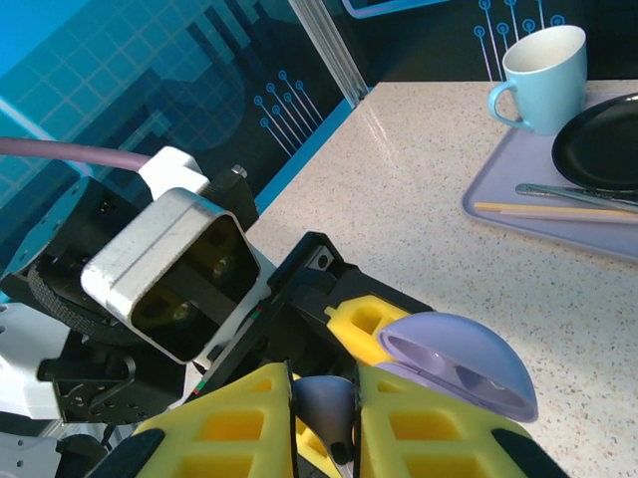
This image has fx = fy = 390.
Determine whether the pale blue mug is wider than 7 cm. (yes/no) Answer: yes
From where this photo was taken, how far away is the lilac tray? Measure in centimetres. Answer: about 49.1 cm
